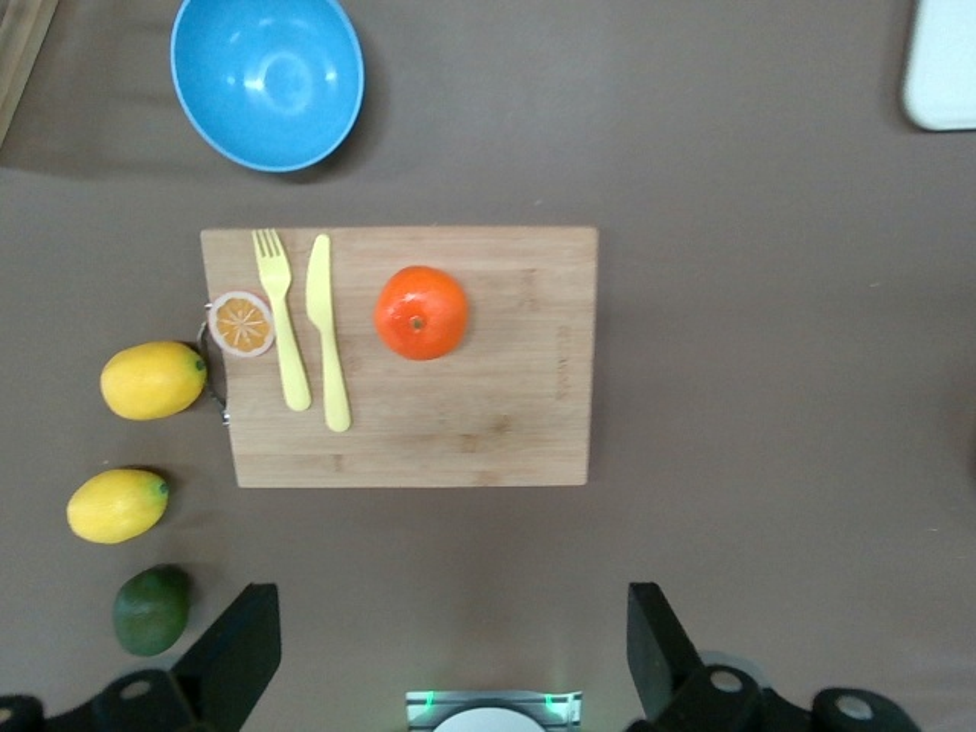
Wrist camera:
Which one, the orange located at <421, 305> or the green fruit located at <150, 613>, is not the leftmost of the two?
=> the orange
From the camera's view, does putting your hand on the right side of the orange located at <421, 305> and pushing move the orange located at <421, 305> toward the green fruit located at <150, 613>?
=> yes
